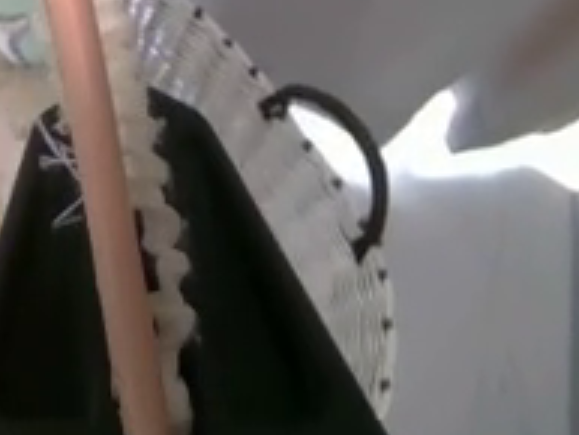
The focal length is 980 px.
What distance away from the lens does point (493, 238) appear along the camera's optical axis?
4.682ft

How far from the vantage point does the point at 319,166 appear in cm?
79.0

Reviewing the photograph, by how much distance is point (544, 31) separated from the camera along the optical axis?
122.2 centimetres

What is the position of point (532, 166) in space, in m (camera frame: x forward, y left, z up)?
(1.490, -0.326, 0.075)

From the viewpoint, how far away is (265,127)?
0.813 m

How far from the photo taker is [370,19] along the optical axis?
114.9 centimetres

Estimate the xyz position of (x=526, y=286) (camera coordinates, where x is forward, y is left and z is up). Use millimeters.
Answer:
(1428, -302, -88)

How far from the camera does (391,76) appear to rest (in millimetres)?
1243

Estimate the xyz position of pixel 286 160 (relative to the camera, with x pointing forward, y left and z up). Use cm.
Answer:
(81.9, 0.5, 4.7)

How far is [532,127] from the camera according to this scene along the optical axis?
144.0 cm

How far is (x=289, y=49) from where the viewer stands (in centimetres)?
120.8

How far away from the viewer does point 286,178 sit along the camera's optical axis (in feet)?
2.727
